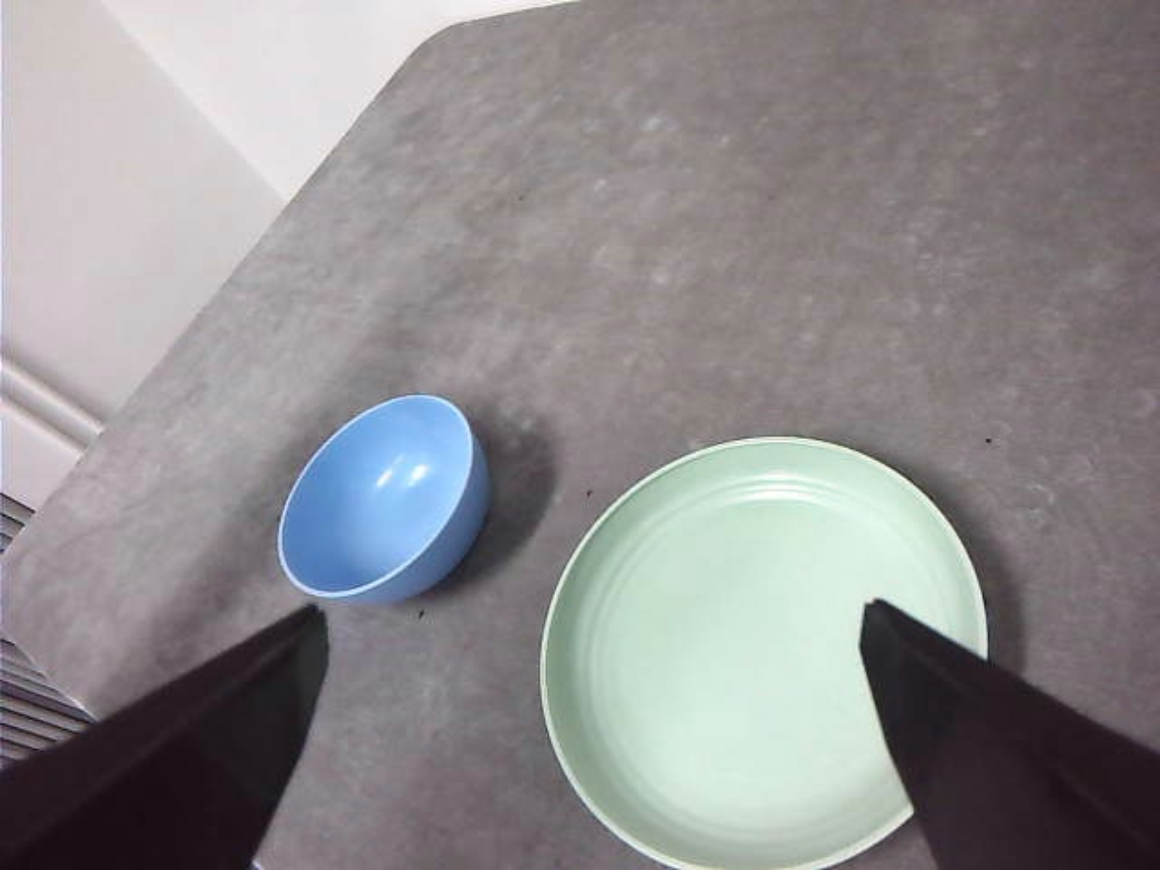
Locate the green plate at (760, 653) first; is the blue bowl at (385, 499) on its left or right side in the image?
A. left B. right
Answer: A
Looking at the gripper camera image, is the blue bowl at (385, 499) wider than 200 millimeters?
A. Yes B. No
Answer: B
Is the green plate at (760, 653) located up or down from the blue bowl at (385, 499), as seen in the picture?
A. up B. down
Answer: B
